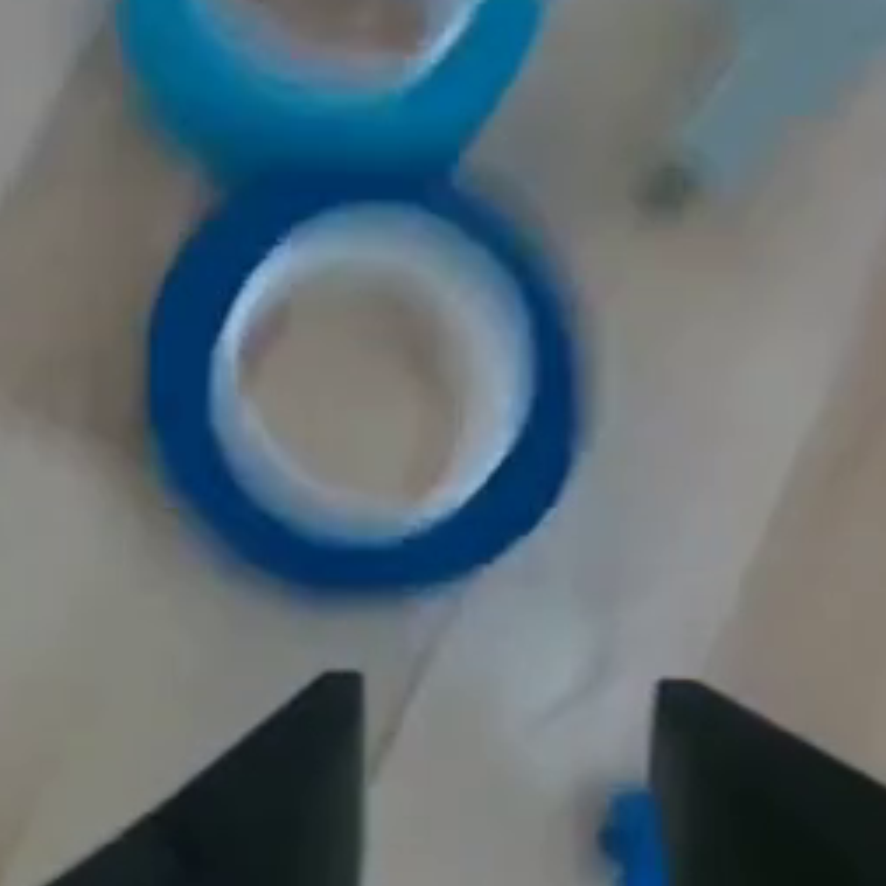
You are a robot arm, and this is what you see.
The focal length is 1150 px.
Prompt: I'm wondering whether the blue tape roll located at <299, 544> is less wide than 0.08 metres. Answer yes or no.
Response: yes

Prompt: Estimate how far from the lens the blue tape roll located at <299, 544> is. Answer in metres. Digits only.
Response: 0.154

